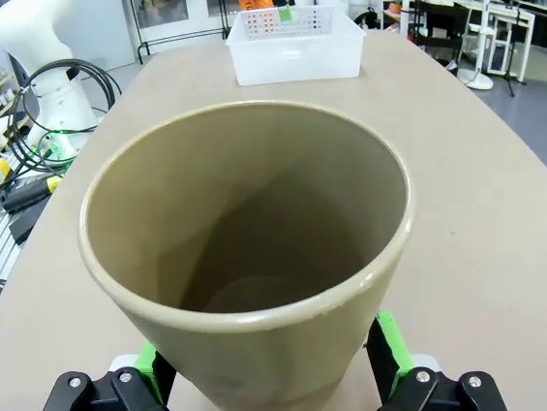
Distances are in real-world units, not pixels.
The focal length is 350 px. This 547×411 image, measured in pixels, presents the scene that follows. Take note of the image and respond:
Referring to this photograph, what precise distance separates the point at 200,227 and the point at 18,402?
21.6cm

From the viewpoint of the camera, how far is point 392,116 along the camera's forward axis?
1.390 ft

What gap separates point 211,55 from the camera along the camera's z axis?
2.244 feet

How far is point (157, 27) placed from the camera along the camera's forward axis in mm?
3615

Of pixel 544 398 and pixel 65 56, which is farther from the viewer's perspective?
pixel 65 56

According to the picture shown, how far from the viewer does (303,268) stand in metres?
0.160

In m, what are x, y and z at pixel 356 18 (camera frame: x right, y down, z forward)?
(0.856, -1.936, 3.217)

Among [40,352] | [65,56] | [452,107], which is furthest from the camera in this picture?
[65,56]

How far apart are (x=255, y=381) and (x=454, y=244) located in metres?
0.236

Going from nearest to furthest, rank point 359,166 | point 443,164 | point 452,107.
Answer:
point 359,166 < point 443,164 < point 452,107

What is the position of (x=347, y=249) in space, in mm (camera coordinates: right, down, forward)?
(29, 17, 136)

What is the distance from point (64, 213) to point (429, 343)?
369mm

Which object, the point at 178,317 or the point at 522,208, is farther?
the point at 522,208

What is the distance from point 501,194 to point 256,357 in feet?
1.081

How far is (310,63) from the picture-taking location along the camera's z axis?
1.681ft

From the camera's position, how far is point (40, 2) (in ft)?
1.614

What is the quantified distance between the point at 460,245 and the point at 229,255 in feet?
0.669

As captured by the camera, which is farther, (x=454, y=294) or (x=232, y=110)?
(x=454, y=294)

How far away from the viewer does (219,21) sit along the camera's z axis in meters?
3.631

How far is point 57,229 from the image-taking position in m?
0.321

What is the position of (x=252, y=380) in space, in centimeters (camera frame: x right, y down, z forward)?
(-0.6, 4.5, 8.2)

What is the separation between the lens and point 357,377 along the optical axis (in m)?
0.193

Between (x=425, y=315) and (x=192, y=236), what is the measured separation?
173mm
